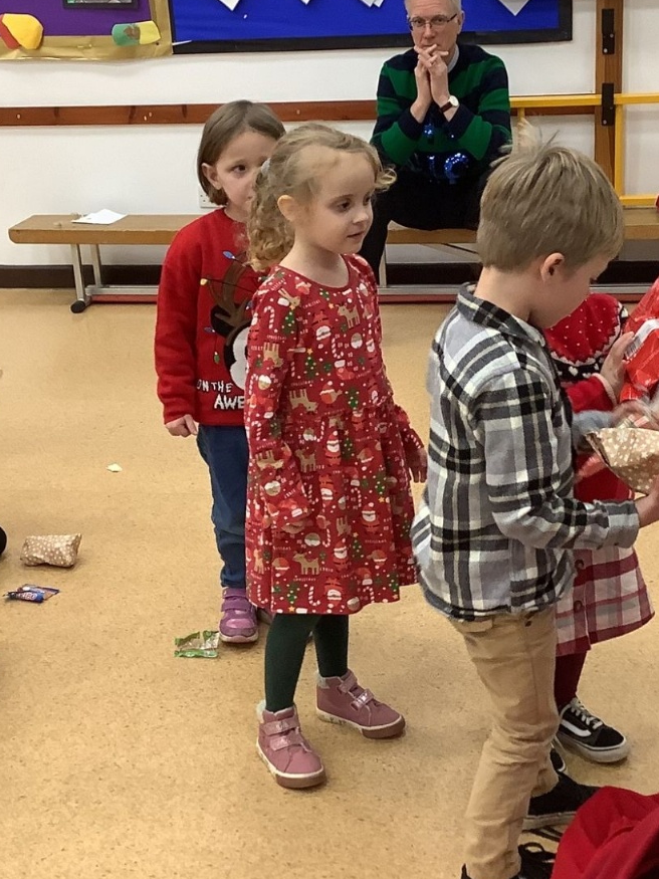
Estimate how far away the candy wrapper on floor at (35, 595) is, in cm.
266.8
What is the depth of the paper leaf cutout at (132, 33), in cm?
452.3
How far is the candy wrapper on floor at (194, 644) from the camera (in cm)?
244.5
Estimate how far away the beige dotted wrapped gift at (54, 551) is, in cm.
278.3
